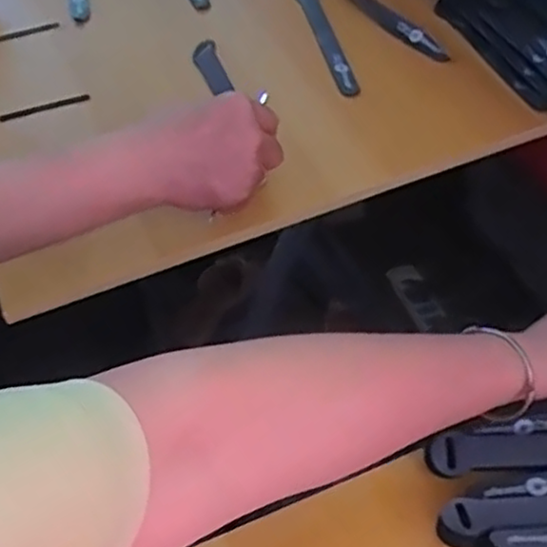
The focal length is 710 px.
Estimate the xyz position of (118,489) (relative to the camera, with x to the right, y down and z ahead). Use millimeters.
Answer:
(-53, 74, 238)

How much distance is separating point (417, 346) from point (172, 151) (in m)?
0.229

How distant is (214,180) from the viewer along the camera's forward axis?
1.662 feet

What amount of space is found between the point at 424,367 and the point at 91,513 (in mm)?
193

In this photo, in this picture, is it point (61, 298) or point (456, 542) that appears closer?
point (456, 542)

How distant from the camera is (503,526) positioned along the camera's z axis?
15.70 inches

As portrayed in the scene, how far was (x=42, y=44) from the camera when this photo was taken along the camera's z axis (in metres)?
0.791

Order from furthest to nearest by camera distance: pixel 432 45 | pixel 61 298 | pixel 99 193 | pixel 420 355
pixel 432 45, pixel 61 298, pixel 99 193, pixel 420 355

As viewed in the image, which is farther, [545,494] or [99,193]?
[99,193]

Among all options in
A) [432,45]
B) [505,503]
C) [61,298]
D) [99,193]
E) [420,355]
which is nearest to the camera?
[420,355]

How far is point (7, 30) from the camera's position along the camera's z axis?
80.4 cm

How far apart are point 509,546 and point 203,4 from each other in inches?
25.86

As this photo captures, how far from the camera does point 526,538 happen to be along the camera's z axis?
388 mm

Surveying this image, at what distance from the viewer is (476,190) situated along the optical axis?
1197 millimetres

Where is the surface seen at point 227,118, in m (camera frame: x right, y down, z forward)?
(-0.032, -0.109, 0.511)

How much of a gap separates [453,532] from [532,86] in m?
0.452

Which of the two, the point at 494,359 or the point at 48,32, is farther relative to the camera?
the point at 48,32

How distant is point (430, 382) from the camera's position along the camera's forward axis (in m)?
0.364

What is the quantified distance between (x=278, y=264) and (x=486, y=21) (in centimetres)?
34.8

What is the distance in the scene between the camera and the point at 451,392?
14.62 inches

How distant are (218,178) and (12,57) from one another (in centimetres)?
41.7

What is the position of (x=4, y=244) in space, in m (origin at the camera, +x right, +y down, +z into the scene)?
(-0.183, -0.020, 0.487)

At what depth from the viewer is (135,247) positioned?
1.837ft
